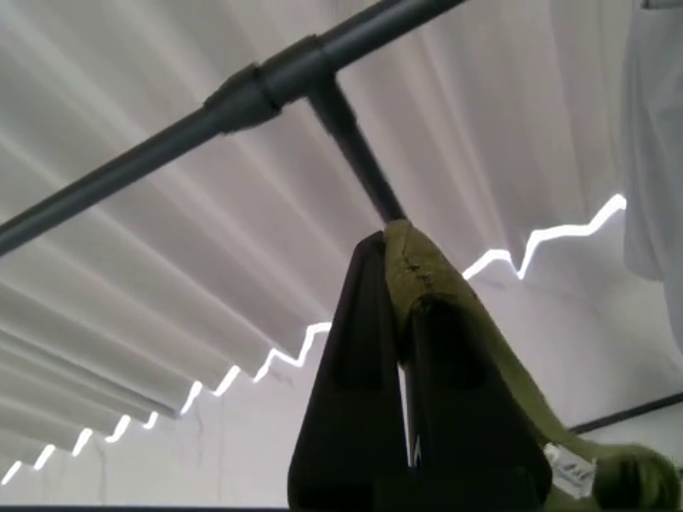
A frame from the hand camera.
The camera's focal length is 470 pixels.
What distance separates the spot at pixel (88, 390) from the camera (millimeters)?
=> Its depth is about 1516 millimeters.
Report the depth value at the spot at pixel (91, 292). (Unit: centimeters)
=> About 123.0 centimeters from the camera.
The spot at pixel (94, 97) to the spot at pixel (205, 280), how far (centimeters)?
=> About 55.8 centimeters, straight-line.
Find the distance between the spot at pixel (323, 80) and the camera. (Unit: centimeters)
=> 27.6 centimeters, roughly.
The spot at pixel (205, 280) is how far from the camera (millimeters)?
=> The camera is 1286 millimeters from the spot at pixel (205, 280).
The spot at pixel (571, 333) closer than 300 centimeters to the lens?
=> Yes.
